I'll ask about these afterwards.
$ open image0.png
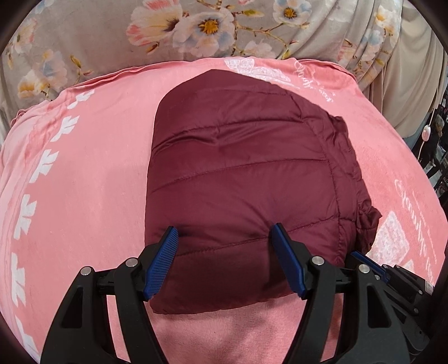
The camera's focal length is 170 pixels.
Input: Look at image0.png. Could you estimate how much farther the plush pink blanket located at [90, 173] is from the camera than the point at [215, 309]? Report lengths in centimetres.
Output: 13.1 cm
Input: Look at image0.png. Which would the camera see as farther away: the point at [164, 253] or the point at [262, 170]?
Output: the point at [262, 170]
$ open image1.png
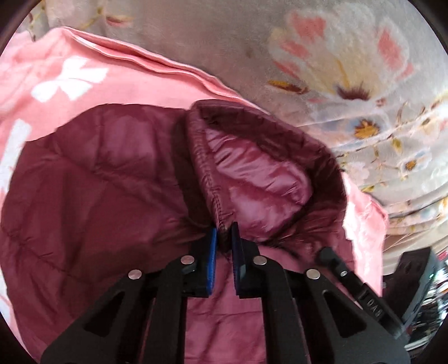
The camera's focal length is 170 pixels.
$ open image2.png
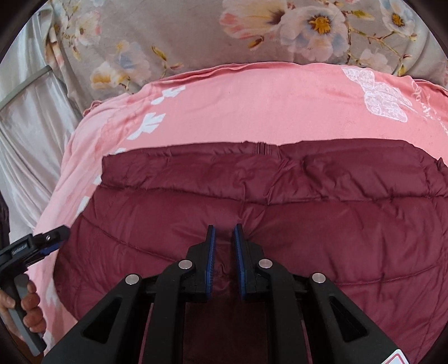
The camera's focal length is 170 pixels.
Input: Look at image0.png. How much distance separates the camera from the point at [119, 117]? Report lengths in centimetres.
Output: 33.4 cm
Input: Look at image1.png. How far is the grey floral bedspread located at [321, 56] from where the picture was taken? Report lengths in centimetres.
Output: 13.3 cm
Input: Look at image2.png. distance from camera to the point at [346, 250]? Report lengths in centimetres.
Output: 8.9 cm
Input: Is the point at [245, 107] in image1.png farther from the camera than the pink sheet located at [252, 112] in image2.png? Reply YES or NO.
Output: NO
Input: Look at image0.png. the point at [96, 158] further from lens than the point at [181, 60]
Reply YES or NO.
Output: NO
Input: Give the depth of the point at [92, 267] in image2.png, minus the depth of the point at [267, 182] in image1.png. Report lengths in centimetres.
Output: -7.7 cm
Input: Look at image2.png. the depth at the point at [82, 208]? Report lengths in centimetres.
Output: 26.9 cm
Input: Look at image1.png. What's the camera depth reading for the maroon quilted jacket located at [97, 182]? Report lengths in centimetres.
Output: 11.7 cm
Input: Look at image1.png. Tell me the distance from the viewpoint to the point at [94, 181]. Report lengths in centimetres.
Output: 11.5 cm
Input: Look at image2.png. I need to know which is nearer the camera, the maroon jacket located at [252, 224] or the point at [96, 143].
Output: the maroon jacket located at [252, 224]
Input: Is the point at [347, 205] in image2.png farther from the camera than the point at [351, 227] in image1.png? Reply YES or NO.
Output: NO
